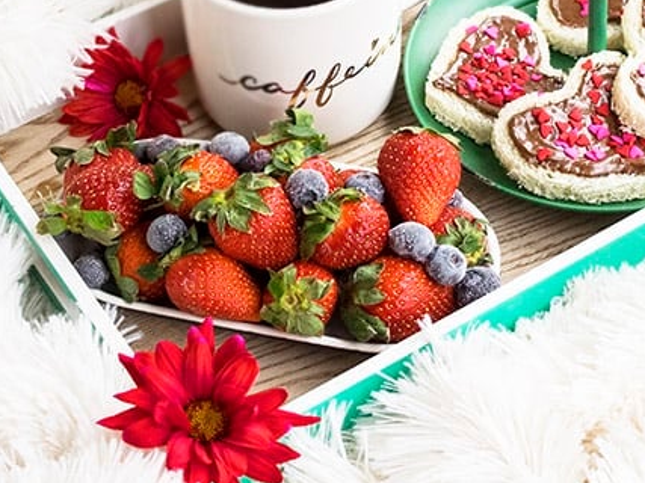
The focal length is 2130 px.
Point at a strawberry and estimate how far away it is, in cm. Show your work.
Pixel: (97, 189)
Endpoints: (79, 234), (120, 127)
Apparent span = √((120 − 79)² + (234 − 127)²) = 115 px
Actual span ≈ 5.0 cm
Distance = focal length × actual span ÷ apparent span = 2130 × 5.0 ÷ 115 = 92.6 cm
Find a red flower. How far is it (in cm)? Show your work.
Pixel: (207, 412)
Endpoints: (120, 355), (289, 461)
Apparent span = √((289 − 120)² + (461 − 355)²) = 199 px
Actual span ≈ 8.1 cm
Distance = focal length × actual span ÷ apparent span = 2130 × 8.1 ÷ 199 = 86.7 cm
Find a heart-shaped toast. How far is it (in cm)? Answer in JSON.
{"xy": [577, 141], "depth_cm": 96.9}
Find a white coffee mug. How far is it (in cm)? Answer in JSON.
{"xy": [310, 35], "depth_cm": 96.6}
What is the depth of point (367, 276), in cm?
90.4
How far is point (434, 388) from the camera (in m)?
0.896
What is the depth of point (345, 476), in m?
0.886
